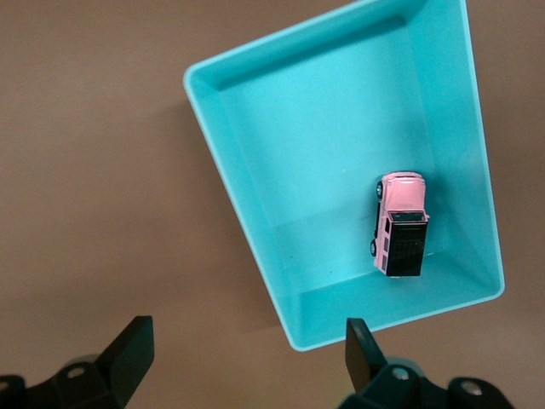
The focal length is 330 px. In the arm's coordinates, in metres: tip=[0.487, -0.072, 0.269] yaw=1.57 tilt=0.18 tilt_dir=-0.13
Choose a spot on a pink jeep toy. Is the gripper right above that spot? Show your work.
Pink jeep toy: at (400, 226)
Where the gripper would land: (268, 192)
Error right in the picture ≈ 0.152 m
Error up in the picture ≈ -0.028 m
Picture right, in the arm's axes = (cos(yaw), sin(yaw)) = (cos(1.57), sin(1.57)) = (0.001, 1.000)
Picture up, in the arm's axes = (-sin(yaw), cos(yaw)) = (-1.000, 0.001)
Move = error right × picture right + error up × picture up = 0.152 × (0.001, 1.000) + (-0.028) × (-1.000, 0.001) = (0.028, 0.152) m
New position = tip + move = (0.487, -0.072) + (0.028, 0.152) = (0.515, 0.080) m
Length of the move = √(0.028² + 0.152²) = 0.155 m
Lined up (within 0.02 m)? 0.155 ≥ 0.02, so no
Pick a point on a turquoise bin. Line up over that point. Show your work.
Turquoise bin: at (324, 152)
Where the gripper would land: (268, 192)
Error right in the picture ≈ 0.068 m
Error up in the picture ≈ 0.049 m
Picture right, in the arm's axes = (cos(yaw), sin(yaw)) = (cos(1.57), sin(1.57)) = (0.001, 1.000)
Picture up, in the arm's axes = (-sin(yaw), cos(yaw)) = (-1.000, 0.001)
Move = error right × picture right + error up × picture up = 0.068 × (0.001, 1.000) + 0.049 × (-1.000, 0.001) = (-0.049, 0.068) m
New position = tip + move = (0.487, -0.072) + (-0.049, 0.068) = (0.438, -0.004) m
Length of the move = √((-0.049)² + 0.068²) = 0.084 m
Lined up before the move (within 0.02 m)? 0.084 ≥ 0.02, so no
